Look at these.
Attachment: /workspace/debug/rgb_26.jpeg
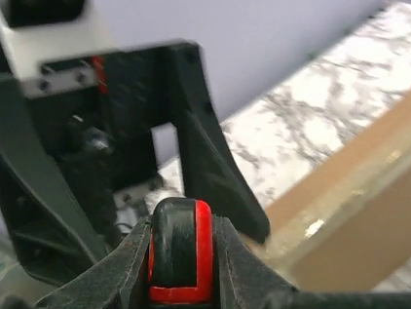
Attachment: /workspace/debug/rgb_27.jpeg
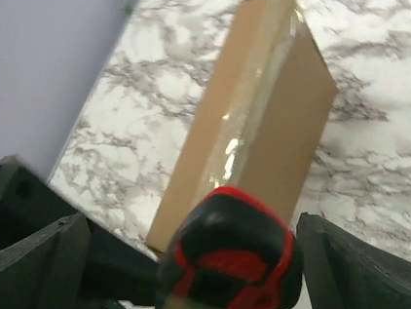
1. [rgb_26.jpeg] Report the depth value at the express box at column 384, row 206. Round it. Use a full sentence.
From the lens, the express box at column 384, row 206 is about 15 inches away.
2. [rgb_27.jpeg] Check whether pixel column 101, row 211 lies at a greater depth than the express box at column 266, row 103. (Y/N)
Y
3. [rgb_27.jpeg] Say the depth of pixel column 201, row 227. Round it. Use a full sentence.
Pixel column 201, row 227 lies at roughly 3 inches from the camera.
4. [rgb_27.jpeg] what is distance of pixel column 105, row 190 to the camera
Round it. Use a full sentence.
The distance from the camera to pixel column 105, row 190 is 26 inches.
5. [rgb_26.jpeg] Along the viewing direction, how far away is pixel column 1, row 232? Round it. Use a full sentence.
Seen from the camera, pixel column 1, row 232 lies at a depth of 32 inches.
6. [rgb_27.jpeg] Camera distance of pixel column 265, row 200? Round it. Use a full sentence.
Along the camera's viewing axis, pixel column 265, row 200 is 16 inches out.
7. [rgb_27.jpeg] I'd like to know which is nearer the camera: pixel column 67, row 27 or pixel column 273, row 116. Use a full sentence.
Out of pixel column 67, row 27 and pixel column 273, row 116, closest to the camera is pixel column 273, row 116.
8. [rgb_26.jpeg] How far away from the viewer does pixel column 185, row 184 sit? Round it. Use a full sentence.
From where the picture was taken, pixel column 185, row 184 is about 9 inches away.
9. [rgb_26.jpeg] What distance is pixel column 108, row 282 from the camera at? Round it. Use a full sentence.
The picture puts pixel column 108, row 282 at a depth of 3 inches.
